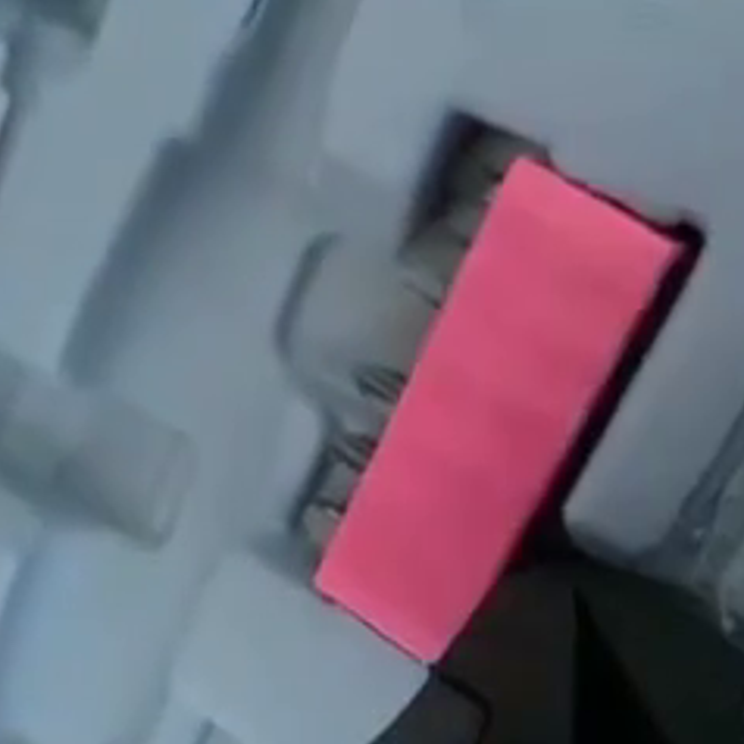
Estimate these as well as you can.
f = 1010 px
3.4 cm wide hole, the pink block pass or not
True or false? True
